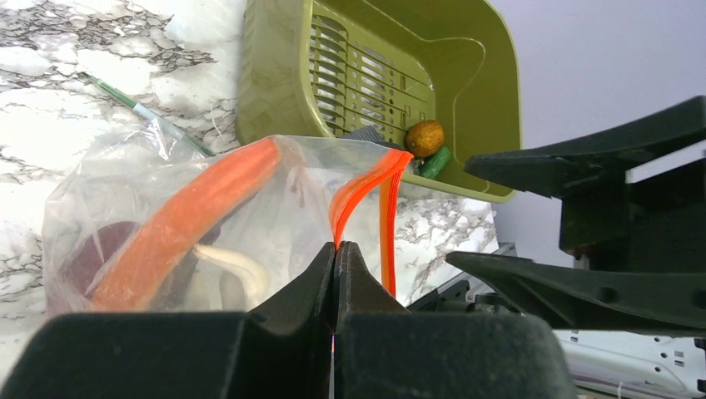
Q1. Need to know the nearer one: pixel (355,319) or pixel (488,166).
A1. Pixel (355,319)

Q2. Need to know the nearer one: pixel (682,199) or pixel (449,322).
A2. Pixel (449,322)

Q3. Need to know the nearer one: pixel (22,259) or pixel (629,303).
A3. Pixel (629,303)

